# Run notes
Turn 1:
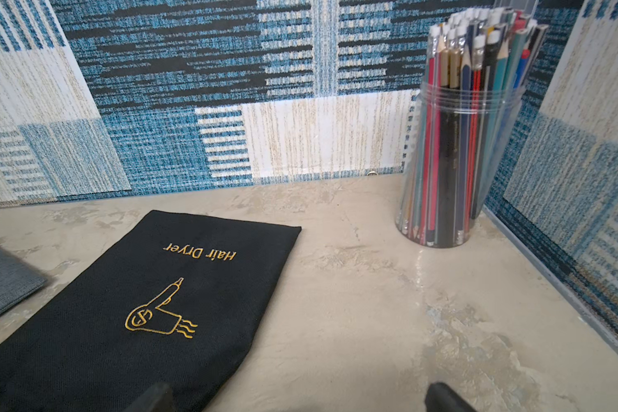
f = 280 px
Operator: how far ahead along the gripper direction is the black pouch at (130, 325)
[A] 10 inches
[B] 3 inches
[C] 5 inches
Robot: C
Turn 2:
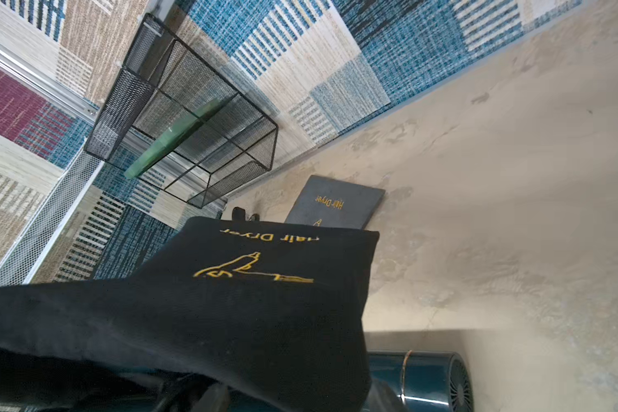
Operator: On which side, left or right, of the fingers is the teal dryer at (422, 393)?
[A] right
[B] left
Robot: A
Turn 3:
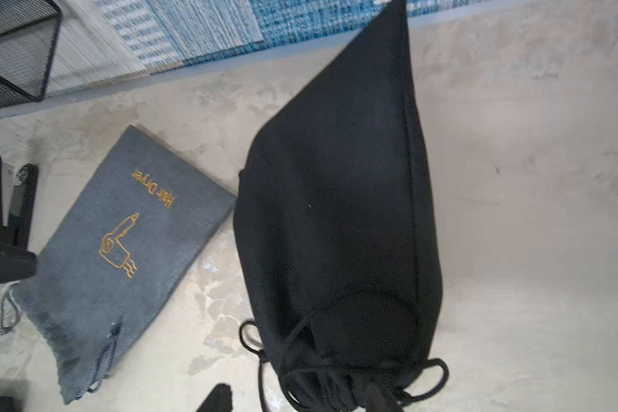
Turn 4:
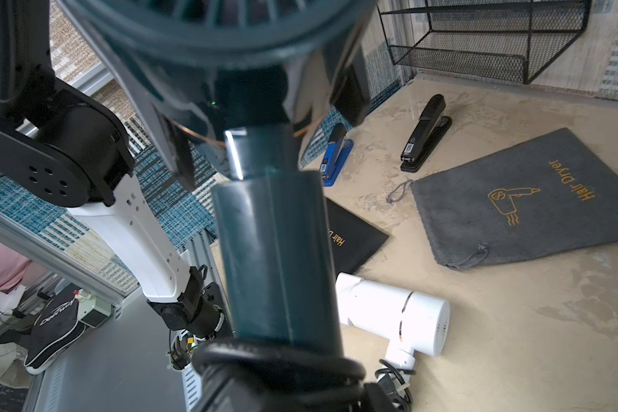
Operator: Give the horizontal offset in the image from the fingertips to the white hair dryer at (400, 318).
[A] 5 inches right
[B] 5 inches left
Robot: A
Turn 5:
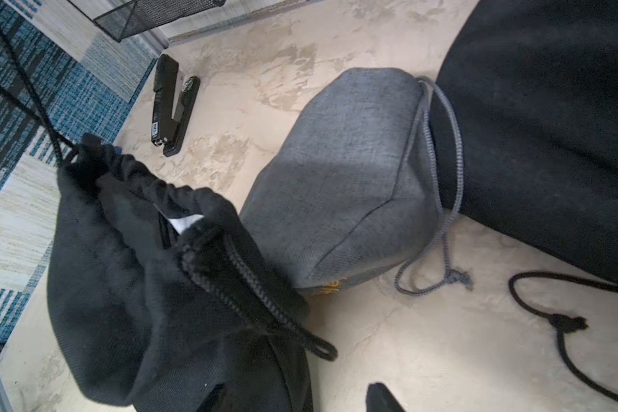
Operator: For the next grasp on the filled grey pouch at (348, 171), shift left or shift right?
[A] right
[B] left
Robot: A
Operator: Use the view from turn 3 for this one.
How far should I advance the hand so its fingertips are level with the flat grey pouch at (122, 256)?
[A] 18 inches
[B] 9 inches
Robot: B
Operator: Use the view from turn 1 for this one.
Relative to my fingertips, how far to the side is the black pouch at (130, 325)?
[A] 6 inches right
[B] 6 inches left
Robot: B
